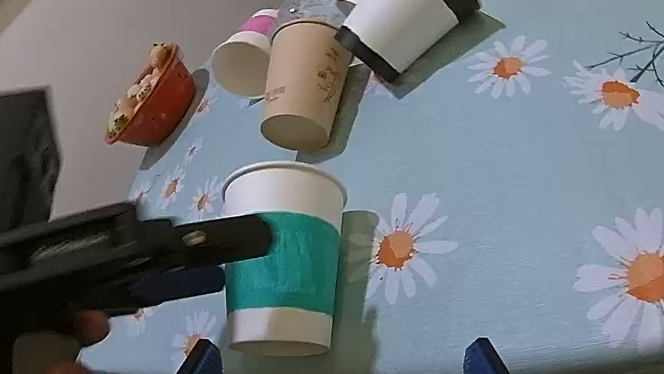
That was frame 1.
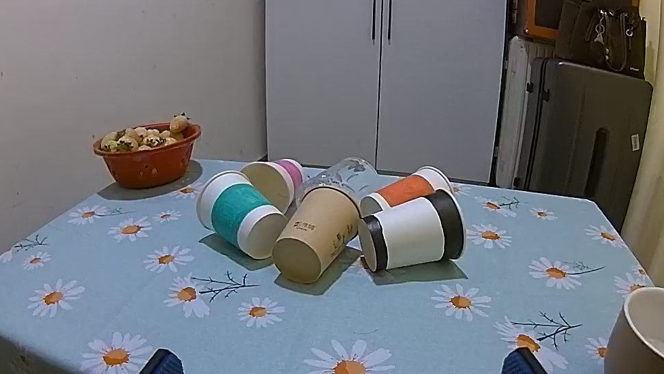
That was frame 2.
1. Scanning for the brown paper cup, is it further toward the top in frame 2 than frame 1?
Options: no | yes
no
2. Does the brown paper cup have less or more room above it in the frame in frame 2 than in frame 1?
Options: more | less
more
